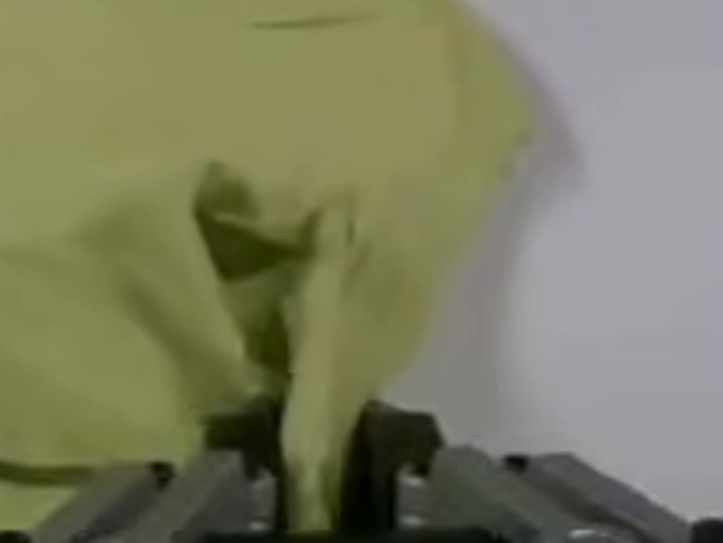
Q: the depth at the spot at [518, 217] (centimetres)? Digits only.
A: 30.4
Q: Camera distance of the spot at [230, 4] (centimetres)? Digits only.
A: 40.9
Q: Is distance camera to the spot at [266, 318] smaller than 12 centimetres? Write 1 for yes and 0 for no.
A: 0
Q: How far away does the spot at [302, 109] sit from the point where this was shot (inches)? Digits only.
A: 13.7
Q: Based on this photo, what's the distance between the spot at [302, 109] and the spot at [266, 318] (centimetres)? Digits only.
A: 10.6
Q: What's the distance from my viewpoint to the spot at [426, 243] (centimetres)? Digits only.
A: 28.9
